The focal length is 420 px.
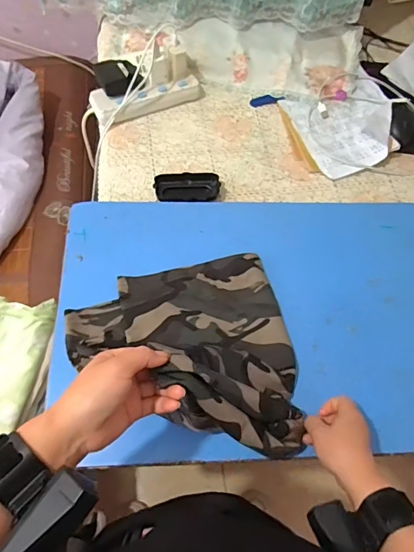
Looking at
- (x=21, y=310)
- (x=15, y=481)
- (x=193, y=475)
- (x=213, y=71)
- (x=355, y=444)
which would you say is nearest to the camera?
(x=15, y=481)

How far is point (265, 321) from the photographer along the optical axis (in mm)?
606

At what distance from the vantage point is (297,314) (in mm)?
637

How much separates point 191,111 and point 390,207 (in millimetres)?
415

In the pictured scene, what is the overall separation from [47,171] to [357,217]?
2.780 ft

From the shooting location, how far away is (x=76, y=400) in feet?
1.092

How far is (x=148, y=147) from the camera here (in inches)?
30.79

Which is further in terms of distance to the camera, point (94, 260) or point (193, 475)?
point (193, 475)

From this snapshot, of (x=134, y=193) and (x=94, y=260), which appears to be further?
(x=134, y=193)

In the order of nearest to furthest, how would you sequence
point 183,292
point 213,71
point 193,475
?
point 183,292 < point 213,71 < point 193,475

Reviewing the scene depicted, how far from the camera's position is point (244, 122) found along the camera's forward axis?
82.7cm

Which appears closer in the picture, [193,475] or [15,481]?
[15,481]

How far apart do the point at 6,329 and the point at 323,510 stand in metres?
0.620

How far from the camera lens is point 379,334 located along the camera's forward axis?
0.624m

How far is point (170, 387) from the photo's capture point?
1.263 feet

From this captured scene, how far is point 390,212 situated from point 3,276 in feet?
2.819

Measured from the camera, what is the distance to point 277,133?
2.673 ft

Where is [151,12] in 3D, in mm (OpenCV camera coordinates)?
(-113, -540, 852)

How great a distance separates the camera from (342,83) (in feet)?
2.818

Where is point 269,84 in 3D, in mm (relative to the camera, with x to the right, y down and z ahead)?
(129, -393, 859)

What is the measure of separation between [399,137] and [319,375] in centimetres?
50.1

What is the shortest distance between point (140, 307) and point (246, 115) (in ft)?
1.541

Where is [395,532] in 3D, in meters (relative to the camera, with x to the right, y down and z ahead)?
(0.167, 0.226, 0.372)
